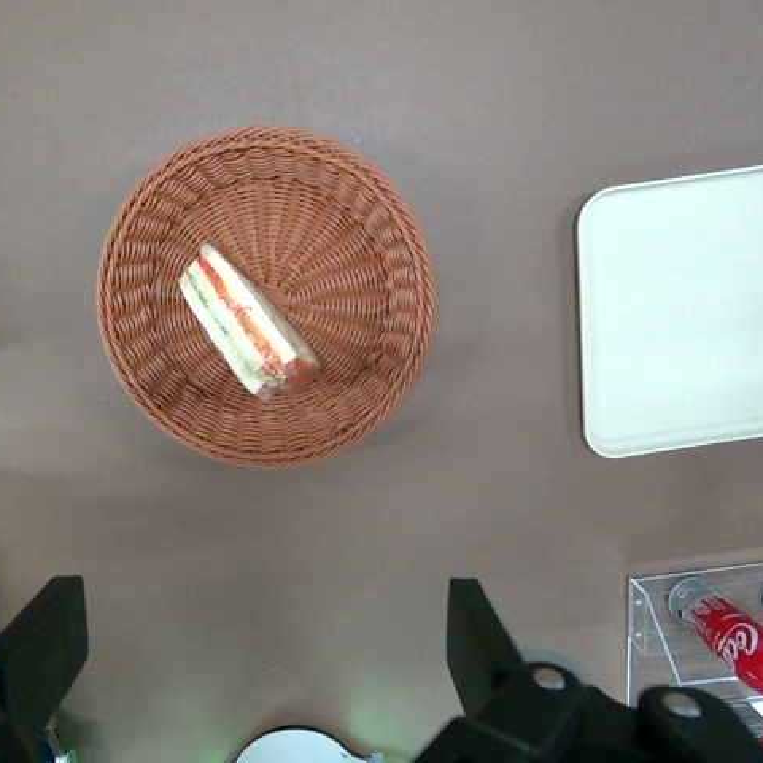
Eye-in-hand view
| viewer distance to the basket near x=353, y=213 (inches) | 22 |
| measured fingertip distance to the sandwich near x=245, y=323 (inches) | 14 |
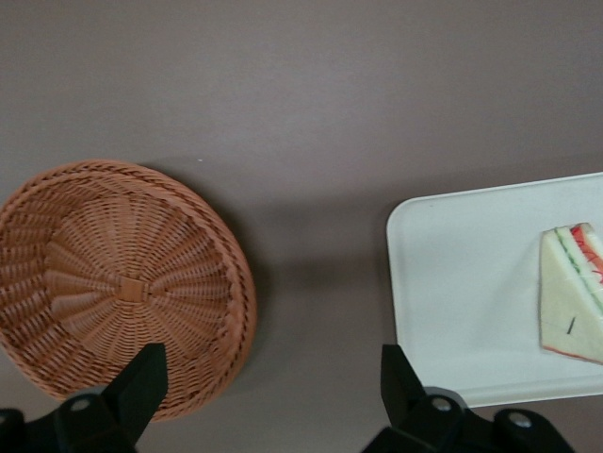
| viewer distance to the tray near x=461, y=293 (inches) | 16 |
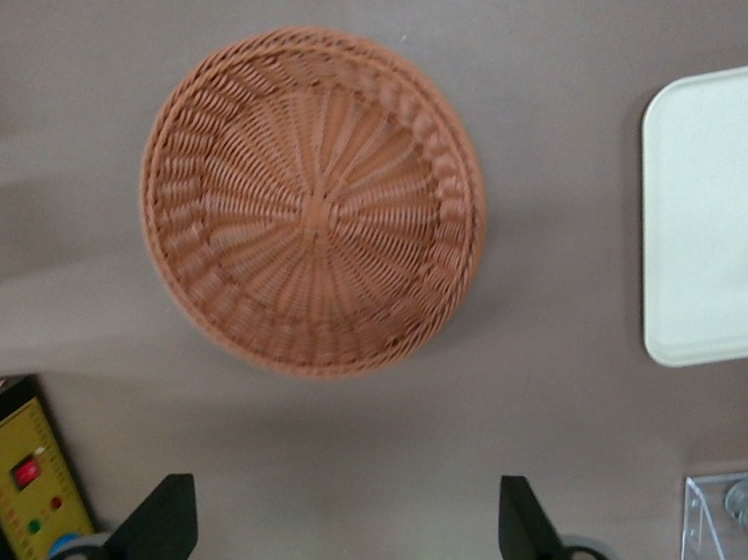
| viewer distance to the basket near x=314, y=196 (inches) | 18 |
